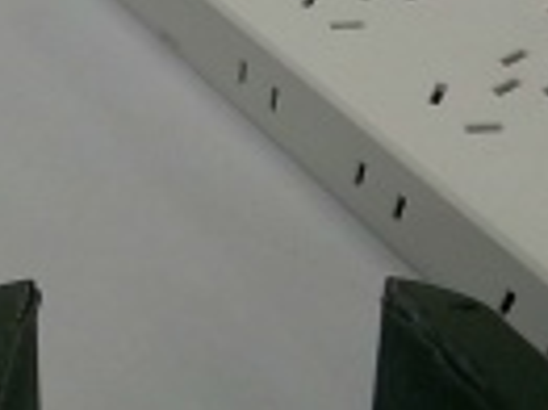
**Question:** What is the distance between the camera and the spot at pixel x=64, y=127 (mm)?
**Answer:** The depth is 233 millimeters.

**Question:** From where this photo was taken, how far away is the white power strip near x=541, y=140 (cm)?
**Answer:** It's roughly 20.4 centimeters from the lens.

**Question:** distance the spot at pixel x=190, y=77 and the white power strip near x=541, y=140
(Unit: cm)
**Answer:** Looks like 9.4 centimeters.

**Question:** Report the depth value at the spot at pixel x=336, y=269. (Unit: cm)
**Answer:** That's 20.8 centimeters.

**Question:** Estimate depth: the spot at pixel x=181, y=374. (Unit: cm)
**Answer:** It's 18.5 centimeters away.

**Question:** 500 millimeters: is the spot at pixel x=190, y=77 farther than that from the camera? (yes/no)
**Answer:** No.

